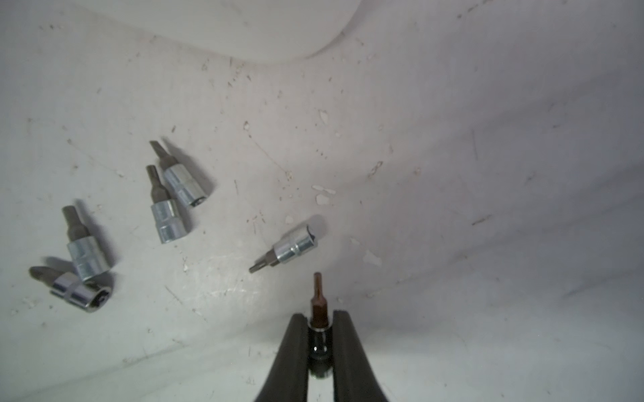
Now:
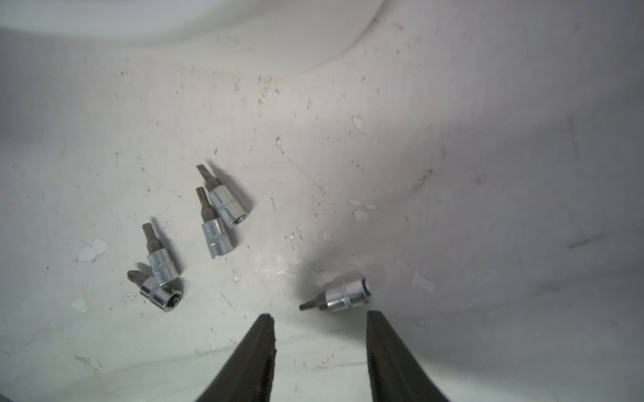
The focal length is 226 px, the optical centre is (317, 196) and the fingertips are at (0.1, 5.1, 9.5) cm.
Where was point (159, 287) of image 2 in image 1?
[81, 282]
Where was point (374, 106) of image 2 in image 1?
[338, 104]
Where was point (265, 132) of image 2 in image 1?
[232, 115]
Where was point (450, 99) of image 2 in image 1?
[397, 106]
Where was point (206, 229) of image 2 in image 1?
[156, 210]
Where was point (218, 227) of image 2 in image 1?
[170, 209]
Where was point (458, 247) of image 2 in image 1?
[400, 226]
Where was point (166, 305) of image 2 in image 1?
[90, 304]
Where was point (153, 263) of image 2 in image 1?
[75, 253]
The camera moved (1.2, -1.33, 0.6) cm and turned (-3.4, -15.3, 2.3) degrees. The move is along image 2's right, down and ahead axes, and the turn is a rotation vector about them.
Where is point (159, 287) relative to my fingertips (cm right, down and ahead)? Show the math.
Match in image 1: (81, 282)
Lens distortion: small
With the camera's turn undone = (81, 282) rotated by (3.4, 15.3, -2.3) degrees = (187, 259)
Shift in x = 187 - 159 = 28 px
Pixels from centre = 187 - 317 = -130 px
Depth = (focal length · move right - pixels from centre · move ahead) / shift = (226 · 1.2 - (-130) · 0.6) / 28 = (271.2 - (-78)) / 28 = 349.2 / 28 = 12.5 cm
Right of the camera ≈ -8.8 cm
Down from the camera ≈ 4.7 cm
Offset = (right, down, depth) - fingertips = (-8.8, 4.7, 12.5) - (0.1, 5.1, 9.5) = (-8.9, -0.4, 3.0) cm
Between the fingers? no
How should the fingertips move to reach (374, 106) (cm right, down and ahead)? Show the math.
Match in image 1: (338, 104)
Lens distortion: small
With the camera's turn undone = (338, 104) rotated by (3.4, 15.3, -2.3) degrees = (399, 79)
Shift in y = 79 - 106 = -27 px
Pixels from centre = 79 - 196 = -117 px
Depth = (focal length · move down - pixels from centre · move ahead) / shift = (226 · (-1.33) - (-117) · 0.6) / (-27) = (-300.58 - (-70.2)) / (-27) = -230.38 / (-27) = 8.5 cm
Right of the camera ≈ 2.1 cm
Down from the camera ≈ -3.2 cm
Offset = (right, down, depth) - fingertips = (2.1, -3.2, 8.5) - (0.1, 5.1, 9.5) = (2.0, -8.3, -1.0) cm
Between the fingers? no
